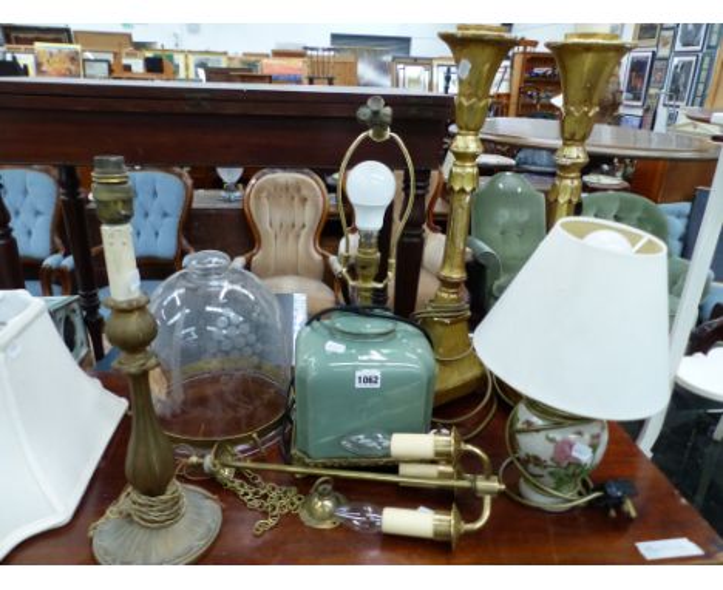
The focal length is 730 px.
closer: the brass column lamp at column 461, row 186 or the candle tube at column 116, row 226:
candle tube
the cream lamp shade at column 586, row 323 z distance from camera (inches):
29.5
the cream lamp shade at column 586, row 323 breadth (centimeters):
20.1
